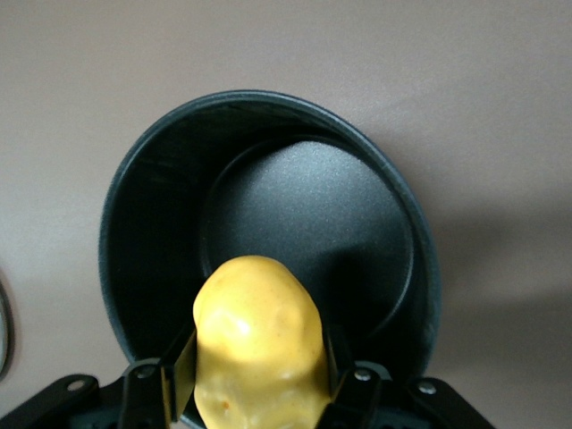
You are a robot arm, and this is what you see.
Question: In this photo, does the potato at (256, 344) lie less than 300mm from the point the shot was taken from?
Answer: yes

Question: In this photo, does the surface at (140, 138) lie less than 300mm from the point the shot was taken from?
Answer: yes

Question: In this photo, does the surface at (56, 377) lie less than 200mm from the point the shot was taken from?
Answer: no

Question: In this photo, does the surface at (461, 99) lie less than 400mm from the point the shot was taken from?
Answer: yes

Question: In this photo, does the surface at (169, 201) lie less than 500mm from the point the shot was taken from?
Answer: yes

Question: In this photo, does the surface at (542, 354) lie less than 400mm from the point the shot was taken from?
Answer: yes

